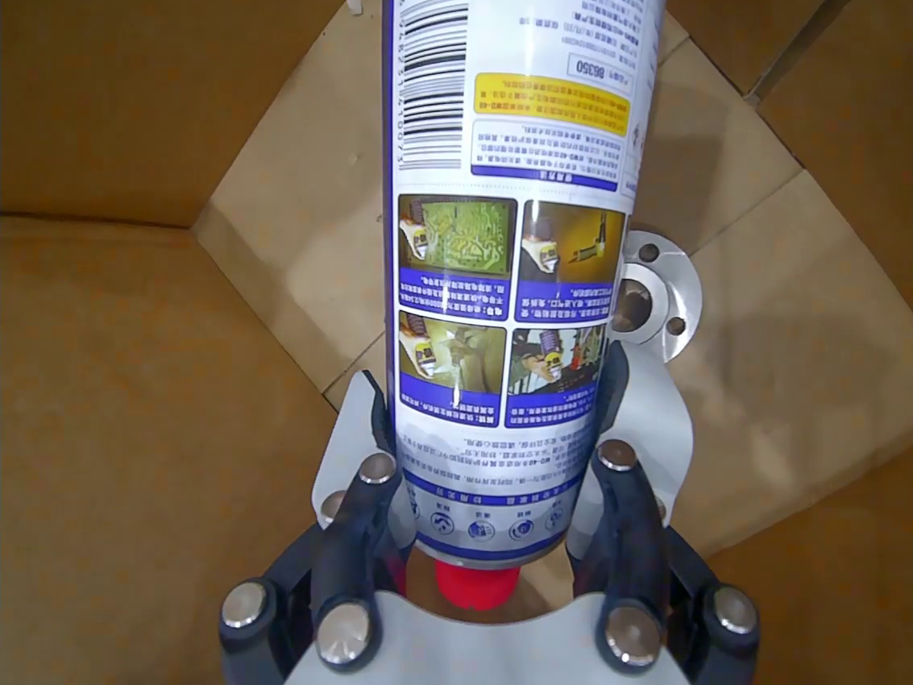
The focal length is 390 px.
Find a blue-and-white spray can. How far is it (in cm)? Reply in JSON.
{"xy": [516, 209], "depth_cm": 7.3}
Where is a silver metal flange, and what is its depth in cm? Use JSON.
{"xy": [656, 296], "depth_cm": 15.6}
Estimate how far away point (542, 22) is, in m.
0.063
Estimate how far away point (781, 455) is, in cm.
16.0
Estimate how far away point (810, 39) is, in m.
0.098
